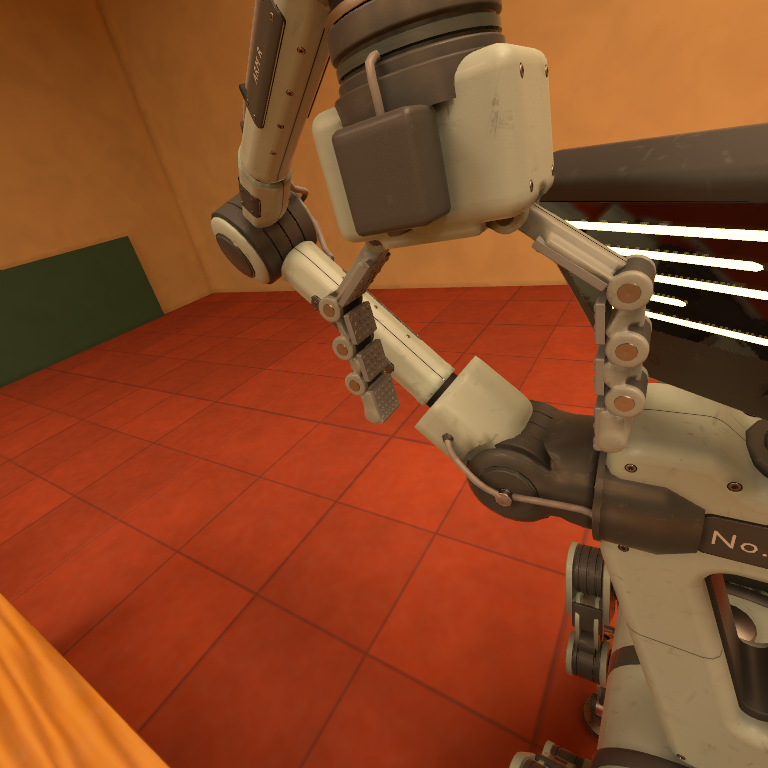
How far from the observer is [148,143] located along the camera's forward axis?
520.7 cm

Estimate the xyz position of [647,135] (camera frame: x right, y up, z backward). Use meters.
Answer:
(1.749, 1.649, -2.849)

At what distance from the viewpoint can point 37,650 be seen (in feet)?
1.865

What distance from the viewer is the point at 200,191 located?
527.1cm

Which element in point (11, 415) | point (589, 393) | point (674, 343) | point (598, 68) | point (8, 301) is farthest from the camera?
point (8, 301)

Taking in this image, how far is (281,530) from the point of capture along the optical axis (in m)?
1.764

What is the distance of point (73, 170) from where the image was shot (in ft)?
15.086

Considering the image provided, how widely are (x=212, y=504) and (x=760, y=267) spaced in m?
2.145

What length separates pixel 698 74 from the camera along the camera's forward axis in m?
2.588

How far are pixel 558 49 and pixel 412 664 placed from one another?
11.851ft

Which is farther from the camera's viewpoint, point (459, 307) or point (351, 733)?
point (459, 307)

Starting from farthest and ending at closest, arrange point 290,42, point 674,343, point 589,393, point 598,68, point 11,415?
1. point 11,415
2. point 598,68
3. point 589,393
4. point 674,343
5. point 290,42

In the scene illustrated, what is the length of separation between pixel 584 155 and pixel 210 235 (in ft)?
20.091

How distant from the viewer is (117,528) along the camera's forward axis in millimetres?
1985

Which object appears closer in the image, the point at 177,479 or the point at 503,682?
the point at 503,682

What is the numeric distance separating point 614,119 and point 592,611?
326.9cm

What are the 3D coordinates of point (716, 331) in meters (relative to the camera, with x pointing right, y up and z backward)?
(0.177, 0.028, -0.229)

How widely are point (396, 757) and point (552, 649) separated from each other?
483 mm

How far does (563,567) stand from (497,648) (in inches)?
13.59

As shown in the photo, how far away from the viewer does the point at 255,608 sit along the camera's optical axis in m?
1.467

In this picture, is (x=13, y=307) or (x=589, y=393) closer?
(x=589, y=393)

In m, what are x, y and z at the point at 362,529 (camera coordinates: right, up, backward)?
(-0.084, -0.570, -1.682)

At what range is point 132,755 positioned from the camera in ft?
1.432
